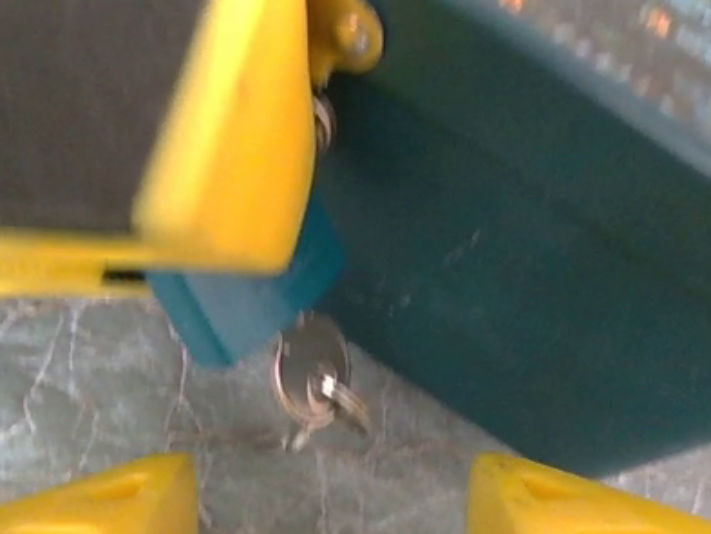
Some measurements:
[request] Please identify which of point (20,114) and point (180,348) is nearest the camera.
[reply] point (20,114)
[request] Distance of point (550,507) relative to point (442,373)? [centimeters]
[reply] 6.1
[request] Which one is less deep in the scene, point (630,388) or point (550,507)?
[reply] point (550,507)
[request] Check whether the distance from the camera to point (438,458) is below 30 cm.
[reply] yes
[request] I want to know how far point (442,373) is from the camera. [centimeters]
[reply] 13.7
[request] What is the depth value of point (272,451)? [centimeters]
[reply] 13.8
